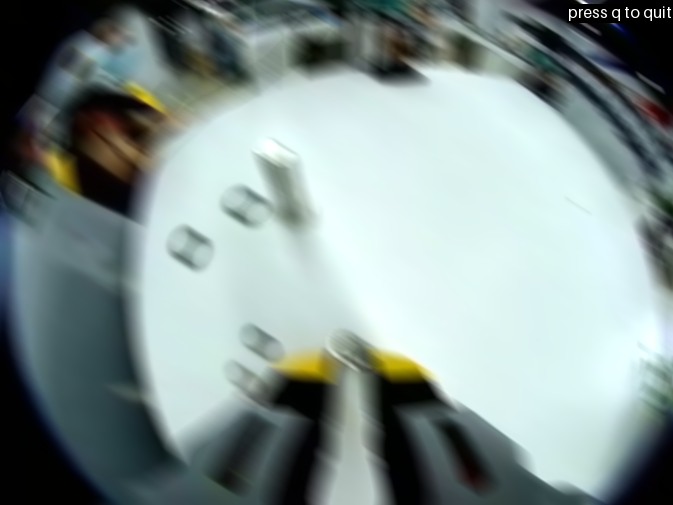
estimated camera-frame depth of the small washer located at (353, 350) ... 0.132 m
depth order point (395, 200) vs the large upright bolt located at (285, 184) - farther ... point (395, 200)
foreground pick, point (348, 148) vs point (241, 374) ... point (241, 374)
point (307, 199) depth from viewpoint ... 0.173 m
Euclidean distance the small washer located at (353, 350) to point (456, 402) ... 0.086 m
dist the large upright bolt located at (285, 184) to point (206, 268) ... 0.101 m
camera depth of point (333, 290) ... 0.156 m
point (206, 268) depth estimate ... 0.166 m
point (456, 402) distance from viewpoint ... 0.118 m
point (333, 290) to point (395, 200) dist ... 0.095 m
